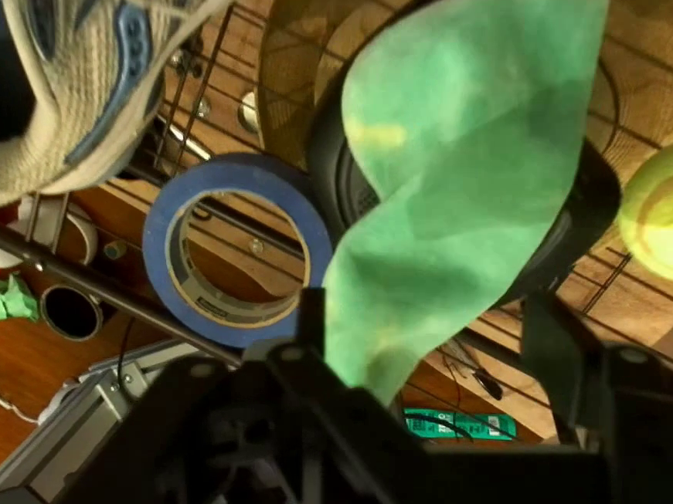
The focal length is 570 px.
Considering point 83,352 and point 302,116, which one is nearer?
point 302,116

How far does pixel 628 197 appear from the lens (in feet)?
0.84

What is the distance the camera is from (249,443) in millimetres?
116

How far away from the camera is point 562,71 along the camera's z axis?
0.22 m

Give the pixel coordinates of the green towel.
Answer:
(469, 174)

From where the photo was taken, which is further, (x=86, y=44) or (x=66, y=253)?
(x=66, y=253)

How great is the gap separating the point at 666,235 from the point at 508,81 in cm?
9.5

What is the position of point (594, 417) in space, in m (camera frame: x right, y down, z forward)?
(0.057, 0.037, 0.127)

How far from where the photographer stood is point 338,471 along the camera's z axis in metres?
0.09

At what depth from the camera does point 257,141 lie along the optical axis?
0.62m

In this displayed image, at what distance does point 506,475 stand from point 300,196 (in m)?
0.21

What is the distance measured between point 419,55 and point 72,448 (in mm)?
615

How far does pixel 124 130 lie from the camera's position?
27.7cm

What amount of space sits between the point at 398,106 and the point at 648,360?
131 millimetres

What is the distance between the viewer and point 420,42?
0.696 feet

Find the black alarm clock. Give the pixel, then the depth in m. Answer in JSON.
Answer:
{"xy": [585, 209], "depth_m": 0.254}

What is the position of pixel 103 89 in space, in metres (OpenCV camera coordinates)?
(-0.095, -0.067, 0.231)

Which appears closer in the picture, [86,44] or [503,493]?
[503,493]

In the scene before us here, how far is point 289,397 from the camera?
0.355 ft
